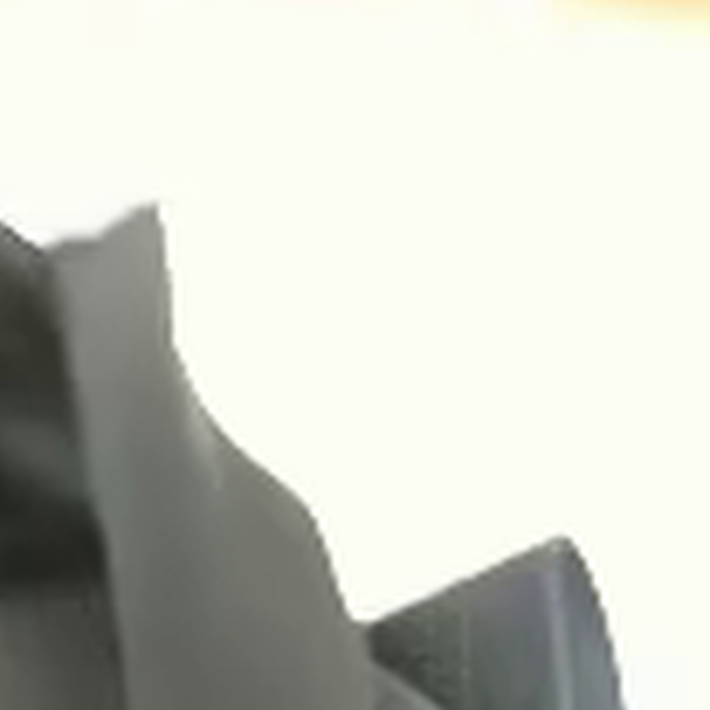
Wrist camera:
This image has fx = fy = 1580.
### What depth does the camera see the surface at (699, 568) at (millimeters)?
about 554mm

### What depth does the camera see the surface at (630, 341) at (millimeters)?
about 595mm

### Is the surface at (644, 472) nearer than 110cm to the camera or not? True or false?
true

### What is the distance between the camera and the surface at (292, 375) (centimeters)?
about 64cm

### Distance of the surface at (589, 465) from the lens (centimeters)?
about 58cm

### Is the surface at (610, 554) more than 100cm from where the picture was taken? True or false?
false

